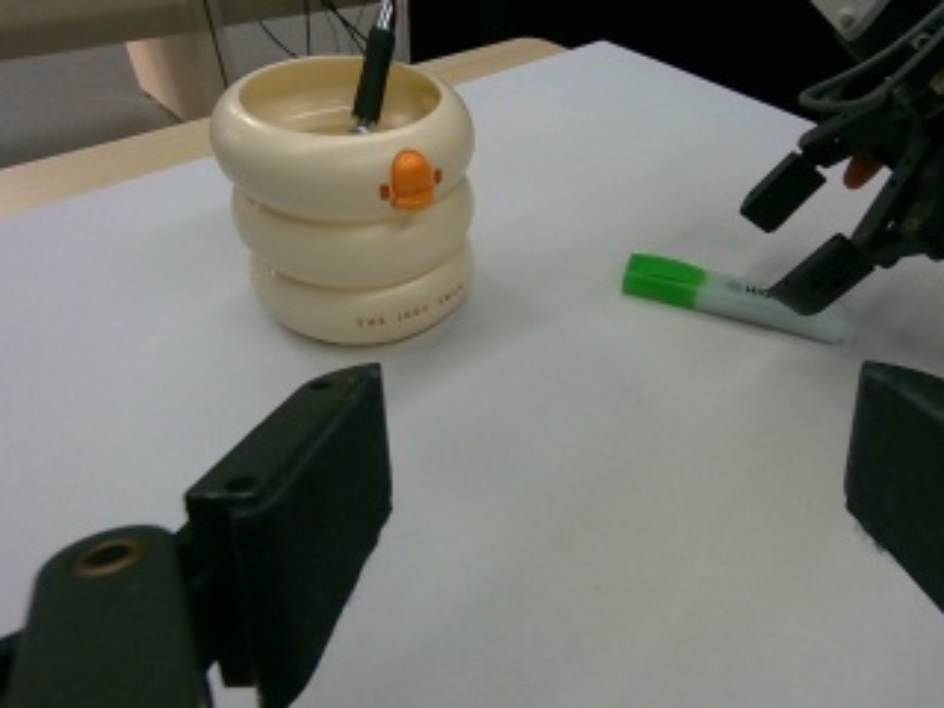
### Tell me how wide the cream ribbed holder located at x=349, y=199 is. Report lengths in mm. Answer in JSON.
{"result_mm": 97}

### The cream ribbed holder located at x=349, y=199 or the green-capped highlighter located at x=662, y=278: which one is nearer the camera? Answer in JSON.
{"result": "cream ribbed holder"}

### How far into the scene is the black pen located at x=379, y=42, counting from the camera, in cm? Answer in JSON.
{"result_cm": 25.8}

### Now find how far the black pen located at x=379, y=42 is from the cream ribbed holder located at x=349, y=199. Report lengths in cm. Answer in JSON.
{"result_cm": 7.4}

